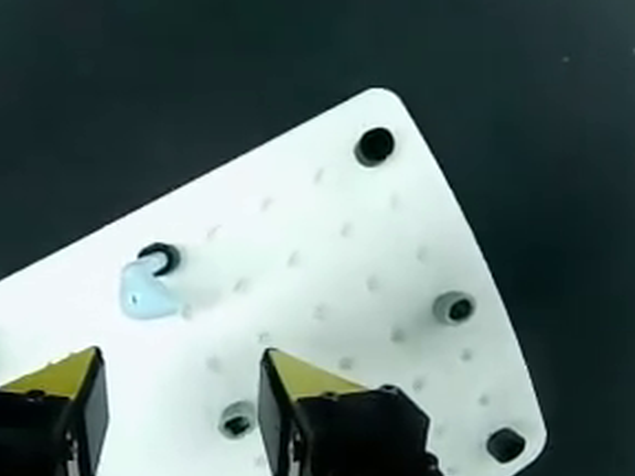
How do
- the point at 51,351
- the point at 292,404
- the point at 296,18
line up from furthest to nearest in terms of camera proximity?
1. the point at 296,18
2. the point at 51,351
3. the point at 292,404

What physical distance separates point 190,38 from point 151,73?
0.83 inches

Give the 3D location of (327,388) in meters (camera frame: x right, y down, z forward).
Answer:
(0.003, 0.033, 0.099)

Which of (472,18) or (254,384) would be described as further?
(472,18)

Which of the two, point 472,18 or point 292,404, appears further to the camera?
point 472,18

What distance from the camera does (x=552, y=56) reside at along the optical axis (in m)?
0.177

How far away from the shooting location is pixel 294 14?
167 millimetres

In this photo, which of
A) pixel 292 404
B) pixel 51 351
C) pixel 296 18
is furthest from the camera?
pixel 296 18

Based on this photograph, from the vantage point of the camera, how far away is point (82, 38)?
16.0 cm

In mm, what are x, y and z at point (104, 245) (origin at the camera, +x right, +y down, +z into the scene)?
(-73, 4, 150)

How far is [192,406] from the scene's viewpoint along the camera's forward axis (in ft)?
0.493

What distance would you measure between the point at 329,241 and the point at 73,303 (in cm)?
9.2

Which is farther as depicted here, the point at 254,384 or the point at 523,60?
the point at 523,60

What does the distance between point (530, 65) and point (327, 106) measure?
3.68 inches

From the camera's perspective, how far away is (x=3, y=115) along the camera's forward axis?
0.155 meters

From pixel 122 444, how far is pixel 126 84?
0.137 m

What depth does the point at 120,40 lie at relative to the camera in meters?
0.161

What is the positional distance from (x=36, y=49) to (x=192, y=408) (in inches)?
6.26

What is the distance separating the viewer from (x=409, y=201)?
0.526 ft

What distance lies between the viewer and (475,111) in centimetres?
17.2

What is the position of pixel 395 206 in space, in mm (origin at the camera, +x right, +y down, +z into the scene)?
(27, -10, 160)

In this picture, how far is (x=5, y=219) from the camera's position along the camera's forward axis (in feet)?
0.504

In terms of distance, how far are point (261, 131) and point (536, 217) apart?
0.114 m
